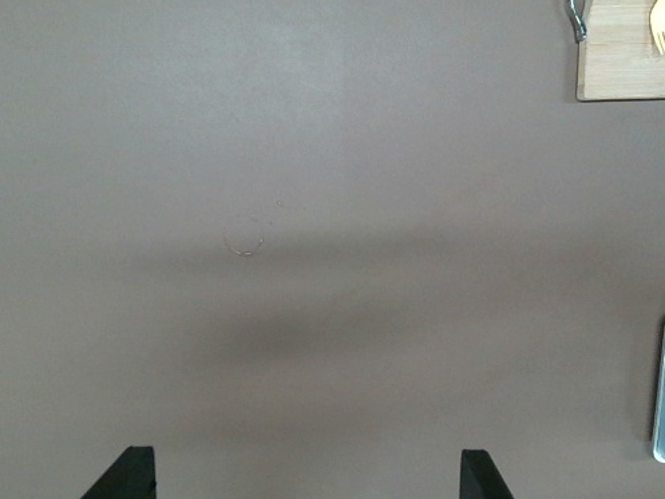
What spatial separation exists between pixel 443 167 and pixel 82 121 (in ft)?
1.235

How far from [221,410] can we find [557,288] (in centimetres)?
41.7

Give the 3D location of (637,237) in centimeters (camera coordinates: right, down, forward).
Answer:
(35.5, -1.4, 59.3)

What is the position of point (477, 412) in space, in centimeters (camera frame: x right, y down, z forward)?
(17.7, 20.0, 62.3)

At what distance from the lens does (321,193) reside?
22.01 inches

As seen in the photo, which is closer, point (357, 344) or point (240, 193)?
point (240, 193)

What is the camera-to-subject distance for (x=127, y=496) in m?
0.130

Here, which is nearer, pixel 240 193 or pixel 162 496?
pixel 240 193

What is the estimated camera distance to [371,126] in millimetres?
549

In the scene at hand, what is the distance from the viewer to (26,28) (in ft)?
1.670

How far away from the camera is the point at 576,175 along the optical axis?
574mm

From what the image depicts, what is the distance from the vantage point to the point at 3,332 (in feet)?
1.855

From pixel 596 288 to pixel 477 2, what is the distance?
347 millimetres

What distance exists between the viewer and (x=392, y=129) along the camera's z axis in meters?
0.551

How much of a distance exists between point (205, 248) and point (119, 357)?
16.0 centimetres

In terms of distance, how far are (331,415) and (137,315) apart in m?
0.250

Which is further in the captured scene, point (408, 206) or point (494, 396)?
point (494, 396)

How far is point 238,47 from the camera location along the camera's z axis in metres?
0.525

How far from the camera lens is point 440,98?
0.548 meters

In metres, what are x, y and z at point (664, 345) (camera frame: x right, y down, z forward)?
(0.397, 0.115, 0.604)

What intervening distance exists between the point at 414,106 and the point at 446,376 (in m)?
0.312
